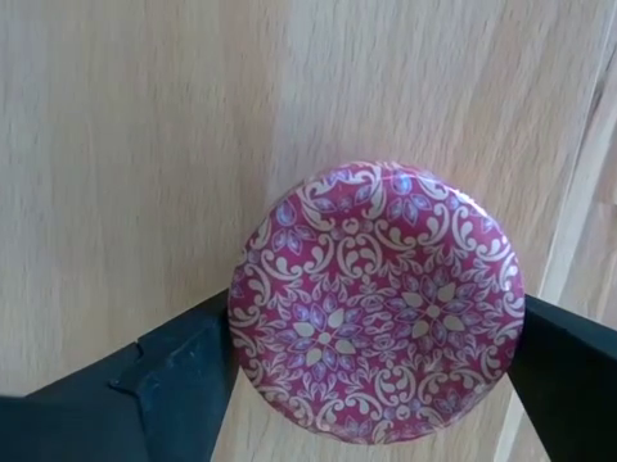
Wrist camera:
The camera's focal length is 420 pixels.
Camera distance of pixel 554,282? Reply in plain English.
Close to 16.7 cm.
Camera distance of the pink patterned holder at 374,302? Reply in plain English.
Close to 8.3 cm.
Camera distance of pixel 375,277? Reply in plain English.
Close to 8.2 cm.
Camera distance of pixel 345,231? Reply in plain English.
Close to 8.0 cm.
Camera distance of pixel 108,193? Reply in plain English.
Close to 12.3 cm.
